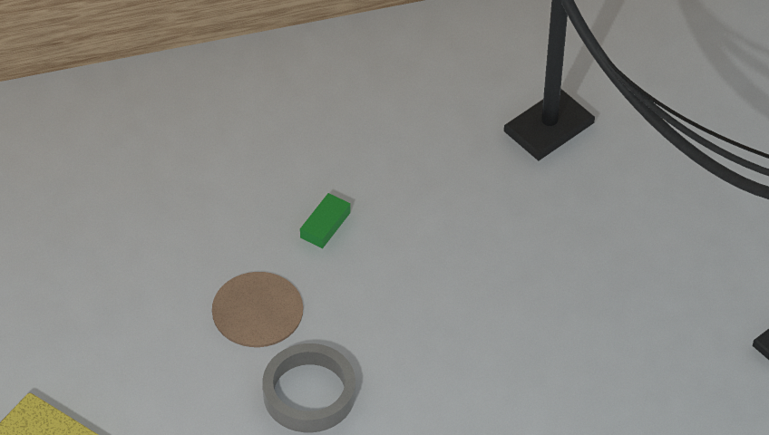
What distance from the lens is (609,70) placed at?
8.983 feet

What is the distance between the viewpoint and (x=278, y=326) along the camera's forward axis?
2.737 m

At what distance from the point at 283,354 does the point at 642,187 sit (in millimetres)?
473

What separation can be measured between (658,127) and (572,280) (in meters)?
0.199

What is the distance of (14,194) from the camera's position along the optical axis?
285.4 centimetres

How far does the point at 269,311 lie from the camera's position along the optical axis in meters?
2.750

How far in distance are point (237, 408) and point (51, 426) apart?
0.199m

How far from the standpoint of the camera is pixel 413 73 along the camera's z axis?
296.9 centimetres

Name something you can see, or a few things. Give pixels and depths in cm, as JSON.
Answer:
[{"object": "block", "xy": [325, 220], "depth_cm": 281.2}, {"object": "coaster", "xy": [257, 309], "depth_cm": 275.1}]

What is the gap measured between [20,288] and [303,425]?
0.366m

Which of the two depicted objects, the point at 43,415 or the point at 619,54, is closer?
the point at 43,415

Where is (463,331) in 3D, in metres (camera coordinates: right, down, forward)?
(0.086, 0.123, 2.740)

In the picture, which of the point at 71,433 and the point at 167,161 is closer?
the point at 71,433

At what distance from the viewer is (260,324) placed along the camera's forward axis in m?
2.739

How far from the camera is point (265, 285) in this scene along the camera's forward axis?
2772 millimetres

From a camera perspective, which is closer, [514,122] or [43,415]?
[43,415]

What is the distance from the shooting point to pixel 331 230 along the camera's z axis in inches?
110.58

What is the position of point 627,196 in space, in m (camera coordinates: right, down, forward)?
(0.274, -0.024, 2.857)
